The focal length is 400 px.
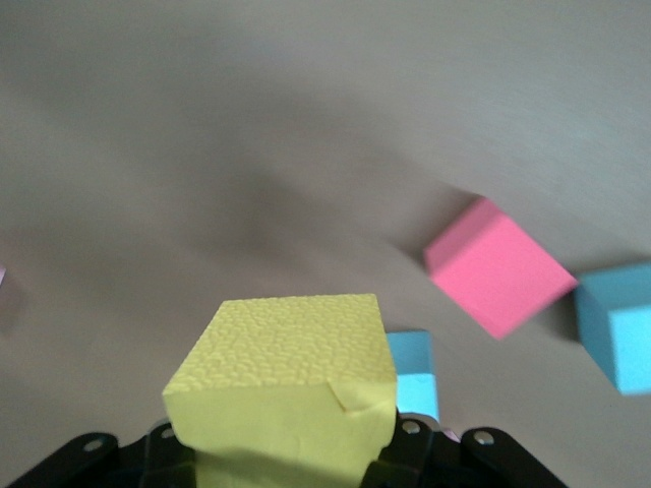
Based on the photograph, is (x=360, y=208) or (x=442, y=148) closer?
(x=442, y=148)

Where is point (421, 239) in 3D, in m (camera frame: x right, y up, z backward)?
(0.071, 0.005, -0.300)

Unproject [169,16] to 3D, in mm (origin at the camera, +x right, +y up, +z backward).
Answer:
(-115, 166, -282)

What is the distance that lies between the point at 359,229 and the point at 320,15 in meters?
0.152

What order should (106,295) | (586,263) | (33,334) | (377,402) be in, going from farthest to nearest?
1. (33,334)
2. (106,295)
3. (586,263)
4. (377,402)

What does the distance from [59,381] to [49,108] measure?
284 millimetres

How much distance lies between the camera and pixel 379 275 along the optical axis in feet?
1.033

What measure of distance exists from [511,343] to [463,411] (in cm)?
7.7

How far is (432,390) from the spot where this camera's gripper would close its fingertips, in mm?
144

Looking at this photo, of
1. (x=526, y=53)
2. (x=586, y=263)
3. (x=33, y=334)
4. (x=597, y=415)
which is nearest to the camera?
(x=526, y=53)

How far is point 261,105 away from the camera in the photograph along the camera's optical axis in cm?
29.0

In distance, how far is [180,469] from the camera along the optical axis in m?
0.090

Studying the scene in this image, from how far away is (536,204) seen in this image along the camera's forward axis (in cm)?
27.7

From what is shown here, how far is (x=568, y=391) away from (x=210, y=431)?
0.320 metres

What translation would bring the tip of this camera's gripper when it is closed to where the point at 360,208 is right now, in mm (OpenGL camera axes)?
(36, 88, -137)

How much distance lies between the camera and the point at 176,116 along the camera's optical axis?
11.99 inches

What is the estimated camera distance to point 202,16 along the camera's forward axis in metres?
0.278

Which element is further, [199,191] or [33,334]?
[33,334]

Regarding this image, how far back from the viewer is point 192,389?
0.321 ft

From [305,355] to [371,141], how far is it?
0.207 meters

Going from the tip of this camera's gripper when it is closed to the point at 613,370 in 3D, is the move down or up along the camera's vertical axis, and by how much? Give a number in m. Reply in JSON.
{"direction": "down", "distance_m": 0.021}

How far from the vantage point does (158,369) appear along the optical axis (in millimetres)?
389

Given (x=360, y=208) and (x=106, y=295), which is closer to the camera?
(x=360, y=208)

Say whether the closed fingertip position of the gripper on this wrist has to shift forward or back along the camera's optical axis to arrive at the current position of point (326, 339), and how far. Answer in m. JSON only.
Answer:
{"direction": "back", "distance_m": 0.045}

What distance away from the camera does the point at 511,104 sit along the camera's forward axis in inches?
10.23

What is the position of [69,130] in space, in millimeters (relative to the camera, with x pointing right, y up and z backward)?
(-215, 96, -325)

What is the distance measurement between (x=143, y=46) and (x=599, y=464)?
1.642ft
